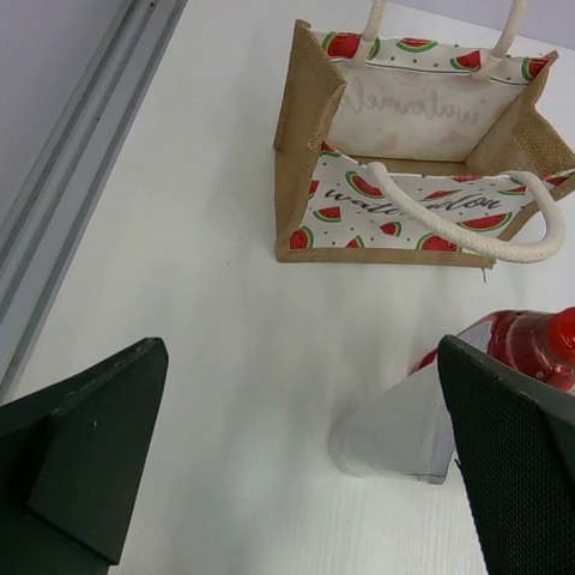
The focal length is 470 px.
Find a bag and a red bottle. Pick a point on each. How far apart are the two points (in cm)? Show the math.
Bag: pixel (343, 210), depth ≈ 40.7 cm
Red bottle: pixel (550, 347), depth ≈ 24.6 cm
Offset across the image ≈ 13.7 cm
Depth offset = 40.7 − 24.6 = 16.1 cm
Total distance = √(offset across the image² + depth offset²) = √(13.7² + 16.1²) = 21.1 cm
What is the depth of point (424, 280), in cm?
45.6
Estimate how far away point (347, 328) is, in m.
0.425
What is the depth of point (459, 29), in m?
0.622
